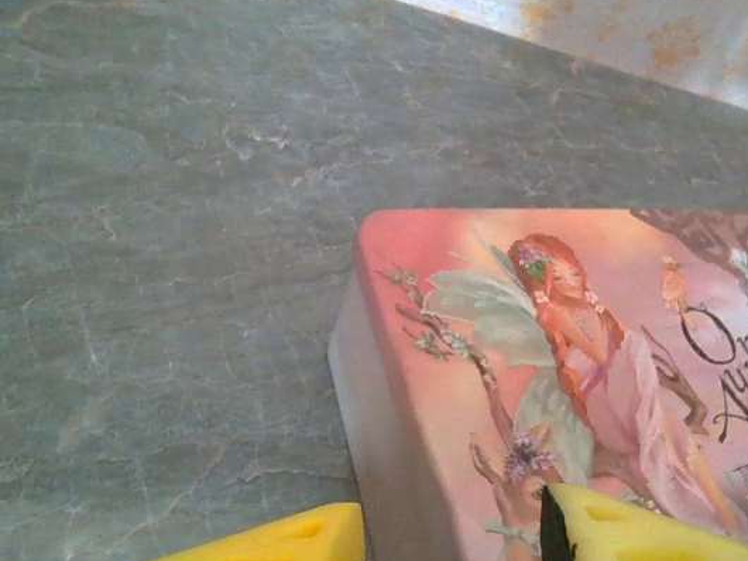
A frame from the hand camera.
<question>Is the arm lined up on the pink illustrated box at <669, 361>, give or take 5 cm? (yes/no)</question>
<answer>no</answer>
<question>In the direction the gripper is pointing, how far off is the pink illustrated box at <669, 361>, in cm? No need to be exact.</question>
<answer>11</answer>
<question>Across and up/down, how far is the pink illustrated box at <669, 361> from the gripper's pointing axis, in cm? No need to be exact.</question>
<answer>8 to the right, 4 down</answer>
